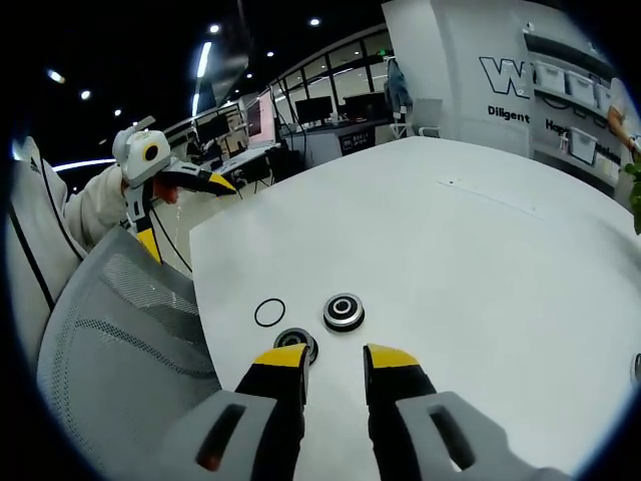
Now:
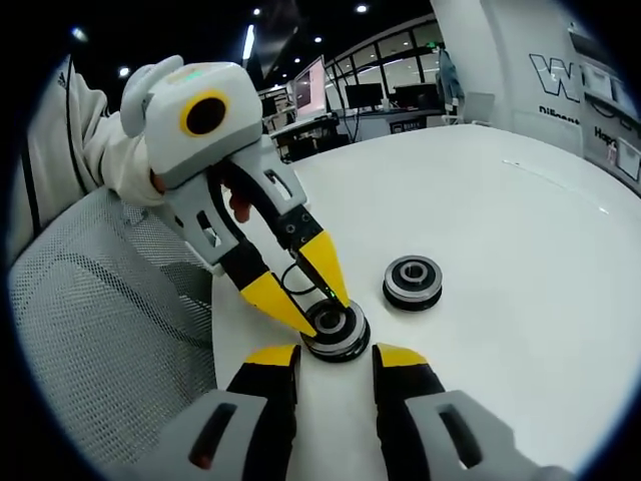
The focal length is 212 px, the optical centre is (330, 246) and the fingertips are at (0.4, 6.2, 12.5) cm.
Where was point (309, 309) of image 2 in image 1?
[278, 337]
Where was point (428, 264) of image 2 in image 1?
[352, 299]
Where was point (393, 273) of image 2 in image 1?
[328, 307]
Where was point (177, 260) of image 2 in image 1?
[160, 301]
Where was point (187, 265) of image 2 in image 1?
[170, 308]
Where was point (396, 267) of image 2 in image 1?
[330, 303]
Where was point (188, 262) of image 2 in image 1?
[170, 305]
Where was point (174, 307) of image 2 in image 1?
[169, 346]
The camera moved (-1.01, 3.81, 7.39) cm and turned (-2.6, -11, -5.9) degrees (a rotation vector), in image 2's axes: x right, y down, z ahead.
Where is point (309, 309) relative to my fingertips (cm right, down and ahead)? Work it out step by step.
Match in image 1: (278, 337)
Lens distortion: too large to triangulate
Depth by eye ≈ 13.5 cm
Right of the camera = (x − centre x) × depth / focal length = (309 − 330) × 13.5 / 212 = -1.3 cm
Down from the camera = (y − centre y) × depth / focal length = (309 − 246) × 13.5 / 212 = 4.0 cm
Offset = (right, down, depth) − fingertips = (-1.3, 4.0, 13.5) − (0.4, 6.2, 12.5) = (-1.7, -2.2, 1.0) cm
Between the fingers? no
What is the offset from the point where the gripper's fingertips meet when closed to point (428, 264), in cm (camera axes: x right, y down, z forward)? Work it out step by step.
Match in image 1: (352, 299)
Lens distortion: too large to triangulate
Depth by eye ≈ 14.2 cm
Right of the camera ≈ 7.1 cm
Down from the camera ≈ 1.3 cm
Offset = (right, down, depth) − fingertips = (7.1, 1.3, 14.2) − (0.4, 6.2, 12.5) = (6.7, -4.9, 1.7) cm
Between the fingers? no
